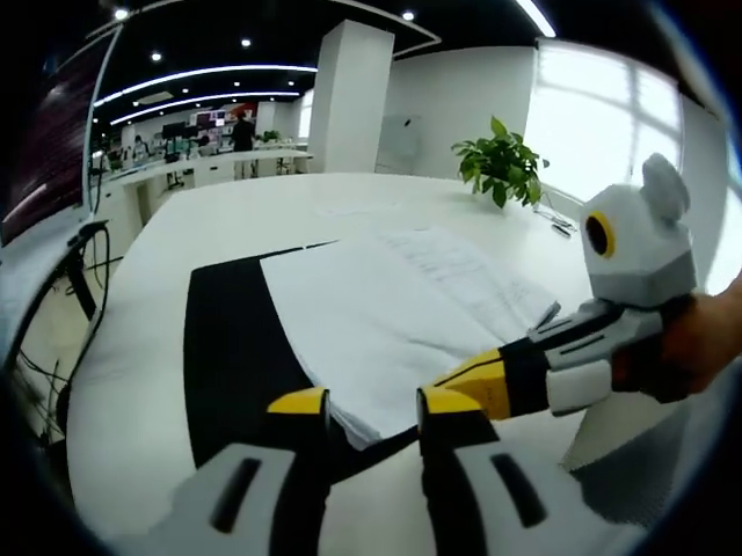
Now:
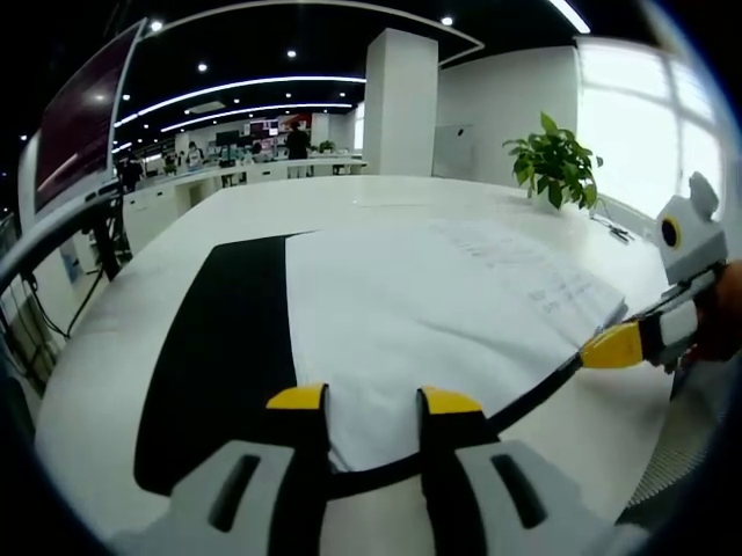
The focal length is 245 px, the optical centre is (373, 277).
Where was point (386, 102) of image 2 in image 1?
[336, 93]
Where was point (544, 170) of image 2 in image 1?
[490, 172]
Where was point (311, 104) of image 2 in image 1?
[258, 93]
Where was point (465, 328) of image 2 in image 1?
[427, 339]
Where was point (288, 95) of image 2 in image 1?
[236, 84]
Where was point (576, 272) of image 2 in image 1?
[515, 280]
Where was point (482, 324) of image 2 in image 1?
[439, 335]
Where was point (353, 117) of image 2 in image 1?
[299, 105]
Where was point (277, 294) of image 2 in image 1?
[273, 321]
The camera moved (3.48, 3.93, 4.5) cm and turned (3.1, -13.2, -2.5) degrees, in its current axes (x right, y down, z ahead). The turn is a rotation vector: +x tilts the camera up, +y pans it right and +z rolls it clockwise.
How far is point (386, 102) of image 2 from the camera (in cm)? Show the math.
Same point in image 1: (336, 93)
Lens distortion: too large to triangulate
Depth ≈ 225.7 cm
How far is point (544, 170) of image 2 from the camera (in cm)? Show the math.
Same point in image 1: (490, 172)
Lens distortion: too large to triangulate
Depth ≈ 63.5 cm
